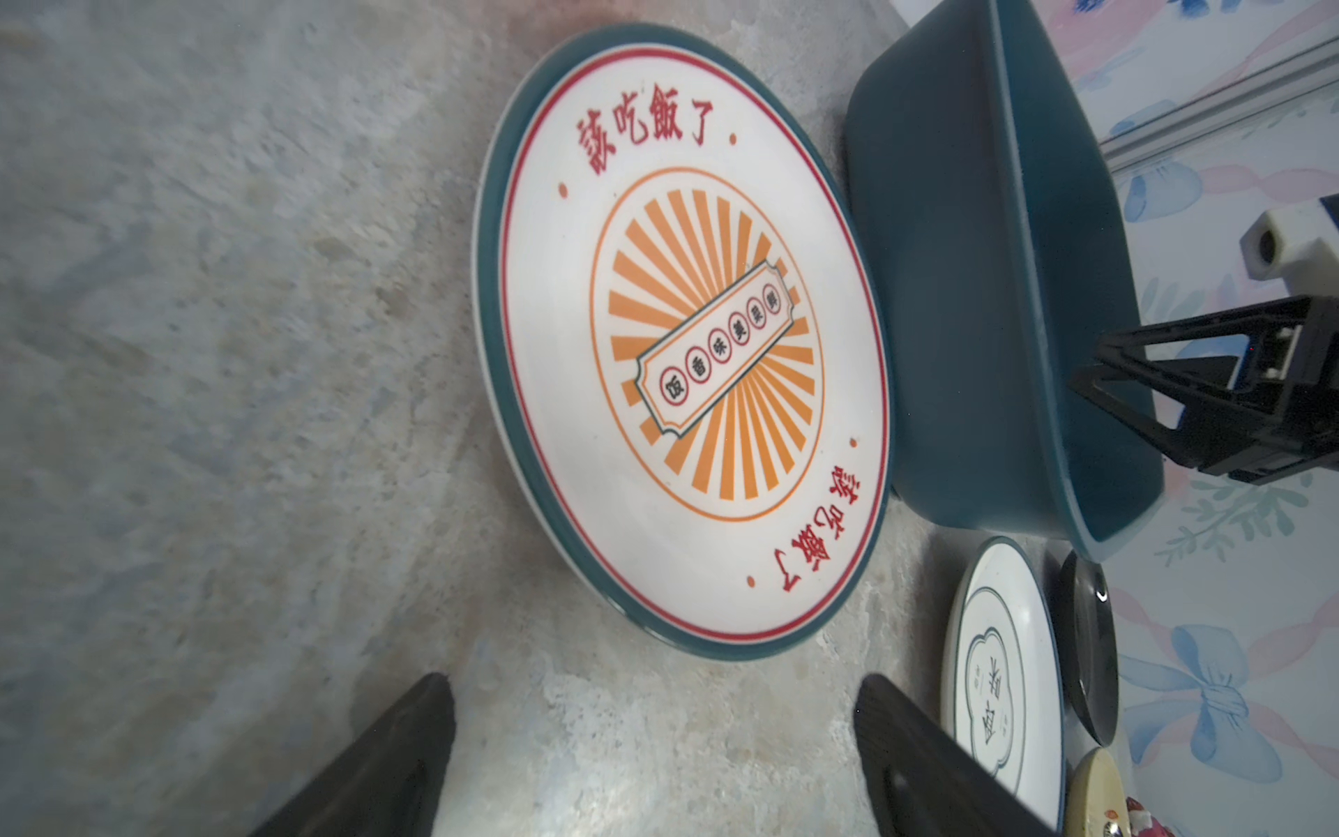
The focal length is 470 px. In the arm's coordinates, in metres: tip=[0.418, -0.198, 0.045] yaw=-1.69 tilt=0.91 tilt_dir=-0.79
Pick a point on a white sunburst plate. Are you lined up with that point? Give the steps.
White sunburst plate: at (681, 338)
Where the gripper would land if it went straight down: (583, 659)
Error right in the image ≈ 0.032 m
Error up in the image ≈ 0.087 m
Image right, in the arm's axes = (cos(yaw), sin(yaw)) = (cos(-1.69), sin(-1.69)) = (-0.119, -0.993)
Image up, in the arm's axes = (-sin(yaw), cos(yaw)) = (0.993, -0.119)
Move = error right * image right + error up * image up = 0.032 * (-0.119, -0.993) + 0.087 * (0.993, -0.119) = (0.083, -0.042) m
Target = tip + move = (0.418, -0.198) + (0.083, -0.042) = (0.501, -0.240) m
Length of the move = sqrt(0.083^2 + (-0.042)^2) = 0.093 m
Lined up (within 0.02 m)? 0.093 >= 0.02, so no
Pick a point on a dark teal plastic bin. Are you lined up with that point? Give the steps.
Dark teal plastic bin: at (983, 196)
Where the gripper would land if it went straight down: (583, 659)
Error right in the image ≈ 0.134 m
Error up in the image ≈ 0.147 m
Image right, in the arm's axes = (cos(yaw), sin(yaw)) = (cos(-1.69), sin(-1.69)) = (-0.119, -0.993)
Image up, in the arm's axes = (-sin(yaw), cos(yaw)) = (0.993, -0.119)
Move = error right * image right + error up * image up = 0.134 * (-0.119, -0.993) + 0.147 * (0.993, -0.119) = (0.130, -0.151) m
Target = tip + move = (0.418, -0.198) + (0.130, -0.151) = (0.548, -0.349) m
Length of the move = sqrt(0.130^2 + (-0.151)^2) = 0.199 m
Lined up (within 0.02 m)? 0.199 >= 0.02, so no
